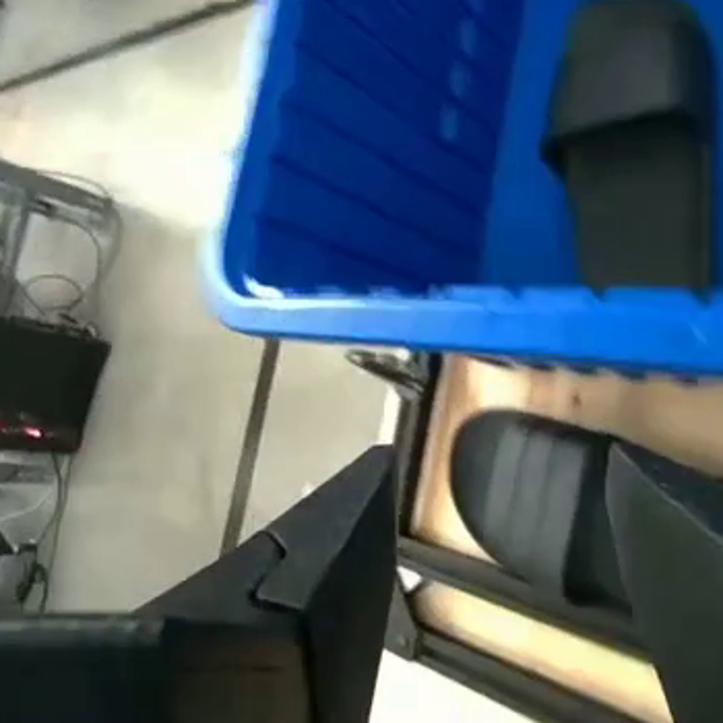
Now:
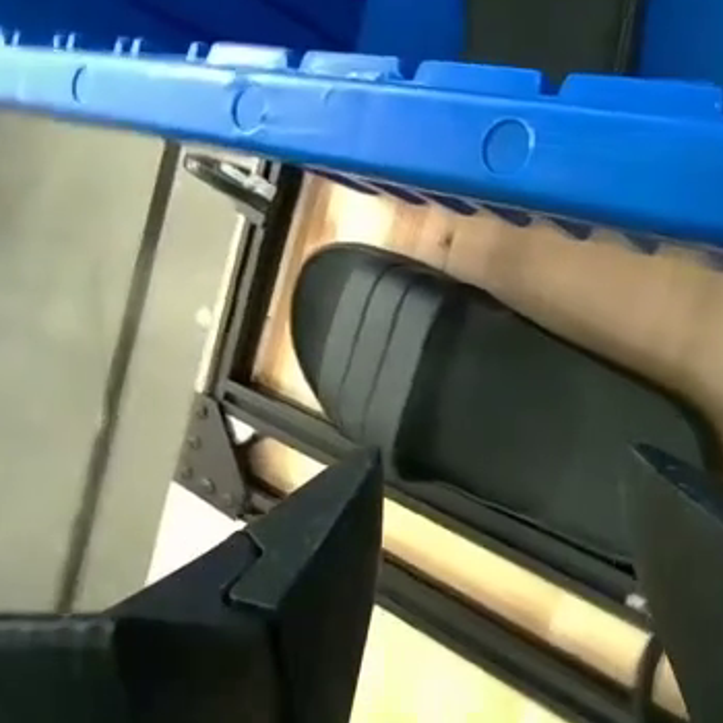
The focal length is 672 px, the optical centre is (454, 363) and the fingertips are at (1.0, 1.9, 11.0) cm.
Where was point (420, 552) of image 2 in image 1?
[587, 678]
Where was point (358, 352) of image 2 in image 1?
[518, 496]
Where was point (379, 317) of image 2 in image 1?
[534, 465]
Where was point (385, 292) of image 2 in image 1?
[537, 443]
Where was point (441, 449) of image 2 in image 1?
[598, 571]
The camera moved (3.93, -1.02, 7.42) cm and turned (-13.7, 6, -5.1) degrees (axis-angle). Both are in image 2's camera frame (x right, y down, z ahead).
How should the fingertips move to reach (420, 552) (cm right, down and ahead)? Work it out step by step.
Same point in image 1: (587, 678)
Lens distortion: small
With the camera's turn undone = (587, 678) rotated by (13.7, -6, 5.1) degrees = (488, 503)
Shift in x = 488 - 420 = 68 px
Pixels from centre = 488 - 454 = 34 px
Depth = (focal length * move right - pixels from centre * move ahead) / shift = (672 * 3.93 - 34 * 7.42) / 68 = (2640.96 - 252.28) / 68 = 2388.68 / 68 = 35.1 cm
Right of the camera = (x - centre x) * depth / focal length = (420 - 454) * 35.1 / 672 = -1.8 cm
Down from the camera = (y - centre y) * depth / focal length = (552 - 363) * 35.1 / 672 = 9.9 cm
From the fingertips = (right, down, depth) - fingertips = (-1.8, 9.9, 35.1) - (1.0, 1.9, 11.0) = (-2.8, 8.0, 24.1) cm
Between the fingers? no
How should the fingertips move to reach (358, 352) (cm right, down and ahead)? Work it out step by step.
Same point in image 1: (518, 496)
Lens distortion: small
With the camera's turn undone = (518, 496) rotated by (13.7, -6, 5.1) degrees = (442, 335)
Shift in x = 442 - 358 = 84 px
Pixels from centre = 442 - 454 = -12 px
Depth = (focal length * move right - pixels from centre * move ahead) / shift = (672 * 3.93 - (-12) * 7.42) / 84 = (2640.96 - (-89.04)) / 84 = 2730 / 84 = 32.5 cm
Right of the camera = (x - centre x) * depth / focal length = (358 - 454) * 32.5 / 672 = -4.6 cm
Down from the camera = (y - centre y) * depth / focal length = (352 - 363) * 32.5 / 672 = -0.5 cm
From the fingertips = (right, down, depth) - fingertips = (-4.6, -0.5, 32.5) - (1.0, 1.9, 11.0) = (-5.6, -2.4, 21.5) cm
Between the fingers? no
